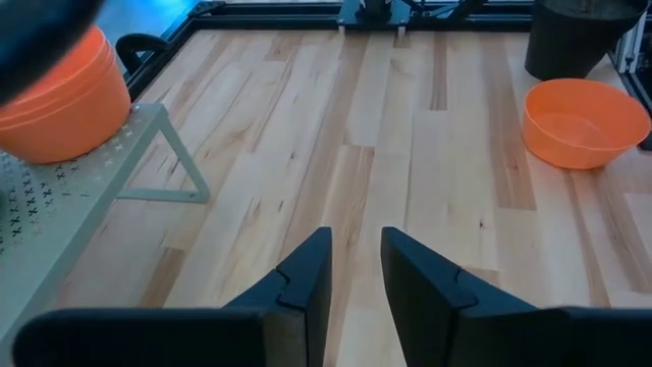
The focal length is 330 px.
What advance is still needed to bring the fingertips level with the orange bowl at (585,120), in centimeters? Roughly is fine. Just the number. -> 31
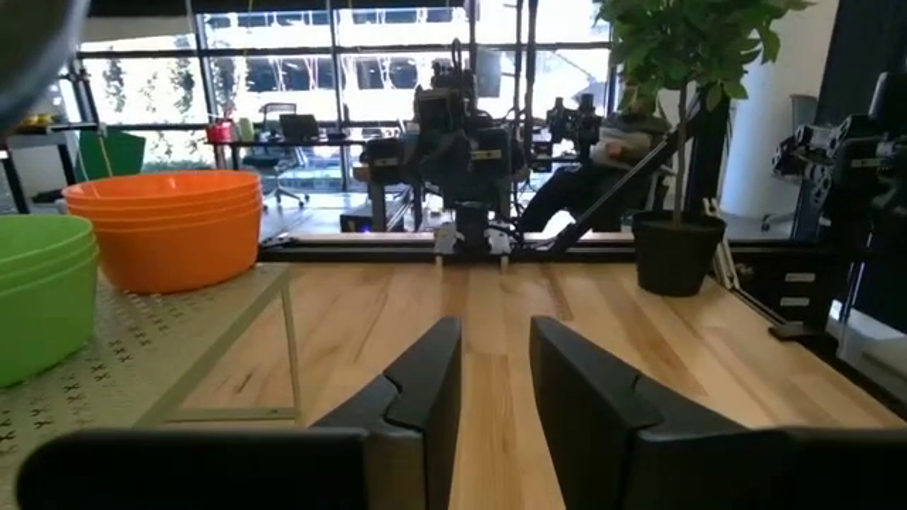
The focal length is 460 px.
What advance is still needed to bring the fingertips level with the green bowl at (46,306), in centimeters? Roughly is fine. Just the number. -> 9
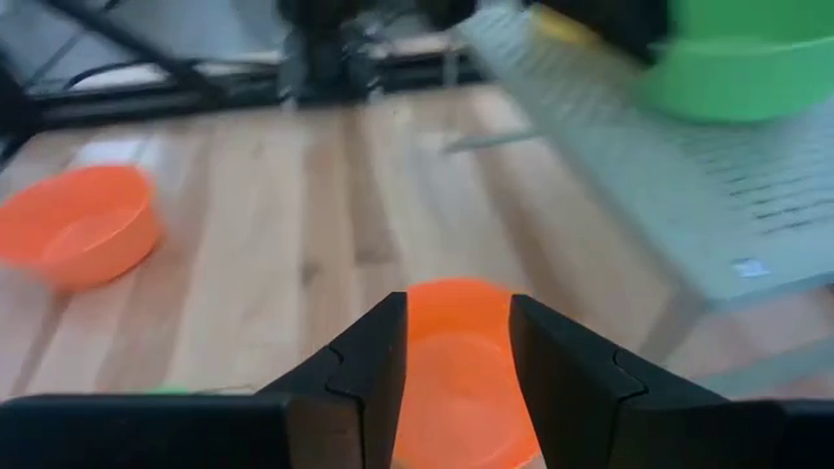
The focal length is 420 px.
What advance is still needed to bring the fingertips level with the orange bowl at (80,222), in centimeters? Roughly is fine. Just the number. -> 27
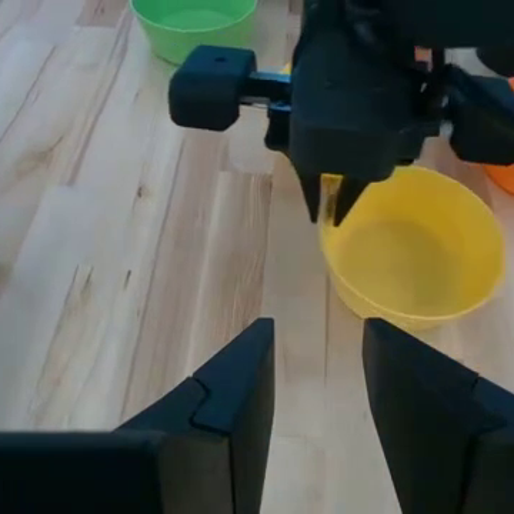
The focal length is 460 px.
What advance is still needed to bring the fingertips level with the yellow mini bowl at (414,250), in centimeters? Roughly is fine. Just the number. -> 23
